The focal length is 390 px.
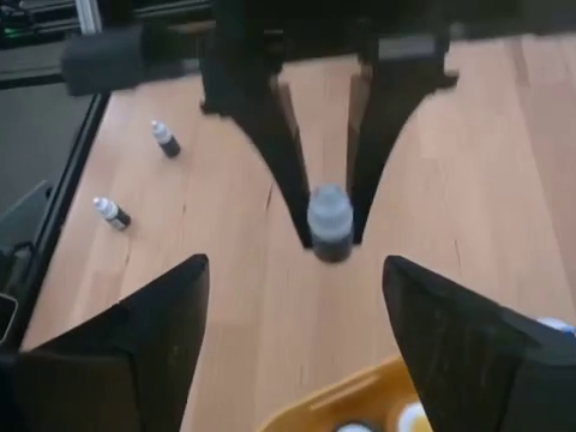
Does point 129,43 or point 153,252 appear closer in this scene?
point 129,43

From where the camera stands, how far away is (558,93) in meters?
0.38

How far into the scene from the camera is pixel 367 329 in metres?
0.31

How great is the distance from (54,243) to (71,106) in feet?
5.72

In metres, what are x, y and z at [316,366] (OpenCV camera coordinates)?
(0.021, 0.117, 0.307)

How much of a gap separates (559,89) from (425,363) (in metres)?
0.40

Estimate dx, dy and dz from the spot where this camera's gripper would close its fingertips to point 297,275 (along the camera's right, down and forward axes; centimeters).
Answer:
(0.4, 3.4, 23.4)

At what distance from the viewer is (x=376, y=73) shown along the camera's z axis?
13.0cm

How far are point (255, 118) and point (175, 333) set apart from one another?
0.09 metres

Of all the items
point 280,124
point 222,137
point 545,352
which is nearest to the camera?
point 545,352

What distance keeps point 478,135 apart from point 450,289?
337 millimetres

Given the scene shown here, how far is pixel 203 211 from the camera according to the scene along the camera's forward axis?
39.2cm

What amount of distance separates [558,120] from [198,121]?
36.0cm

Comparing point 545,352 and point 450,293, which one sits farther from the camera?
point 450,293

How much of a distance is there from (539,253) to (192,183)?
0.32m

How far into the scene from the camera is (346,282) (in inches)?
13.15

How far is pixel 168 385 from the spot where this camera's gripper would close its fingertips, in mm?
47

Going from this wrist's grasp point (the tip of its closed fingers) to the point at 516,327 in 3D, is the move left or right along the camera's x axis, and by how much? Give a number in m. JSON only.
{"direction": "right", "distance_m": 0.037}

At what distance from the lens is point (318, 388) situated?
0.983 feet

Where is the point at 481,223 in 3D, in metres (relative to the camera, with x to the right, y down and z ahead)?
(0.162, 0.006, 0.338)

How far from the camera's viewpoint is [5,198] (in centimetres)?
162.3

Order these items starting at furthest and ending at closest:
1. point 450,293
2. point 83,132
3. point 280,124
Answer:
point 83,132
point 280,124
point 450,293

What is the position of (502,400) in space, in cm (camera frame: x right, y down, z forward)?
(3.5, 3.0, 6.6)

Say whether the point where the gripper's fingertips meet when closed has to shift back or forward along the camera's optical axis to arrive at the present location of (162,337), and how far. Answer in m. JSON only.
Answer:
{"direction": "back", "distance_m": 0.041}

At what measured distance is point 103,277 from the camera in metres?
0.38

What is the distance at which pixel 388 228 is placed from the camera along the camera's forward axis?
349mm

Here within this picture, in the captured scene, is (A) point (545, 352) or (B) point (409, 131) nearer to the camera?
(A) point (545, 352)
